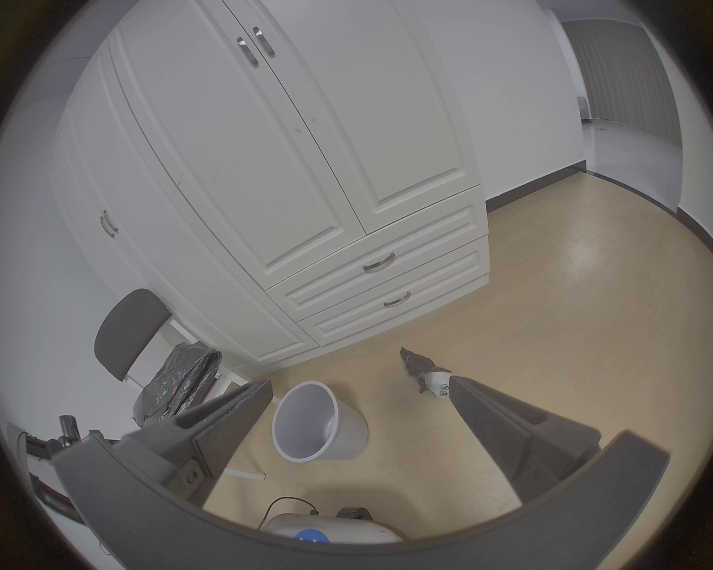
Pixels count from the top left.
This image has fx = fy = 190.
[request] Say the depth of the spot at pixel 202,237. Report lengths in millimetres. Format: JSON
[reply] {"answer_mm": 493}
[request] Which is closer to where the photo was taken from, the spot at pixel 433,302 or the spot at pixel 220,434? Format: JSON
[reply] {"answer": "spot at pixel 220,434"}
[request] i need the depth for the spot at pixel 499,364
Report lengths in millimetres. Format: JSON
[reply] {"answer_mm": 510}
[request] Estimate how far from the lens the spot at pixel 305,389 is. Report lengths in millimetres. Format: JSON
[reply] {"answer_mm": 538}
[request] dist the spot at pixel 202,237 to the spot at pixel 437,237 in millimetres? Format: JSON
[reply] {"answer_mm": 748}
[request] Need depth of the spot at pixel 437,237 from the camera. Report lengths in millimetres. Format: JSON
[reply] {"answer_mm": 583}
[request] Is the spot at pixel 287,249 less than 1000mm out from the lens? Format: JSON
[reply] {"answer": true}
